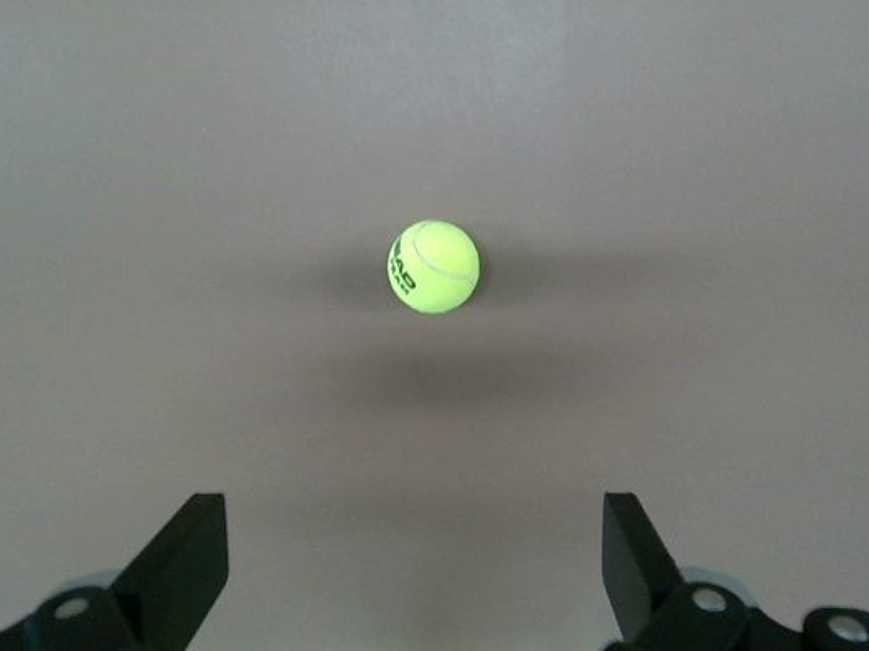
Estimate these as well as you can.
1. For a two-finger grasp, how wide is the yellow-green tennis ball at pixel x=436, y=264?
0.062 meters, roughly.
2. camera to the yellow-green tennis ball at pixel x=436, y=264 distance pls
That's 0.435 meters.
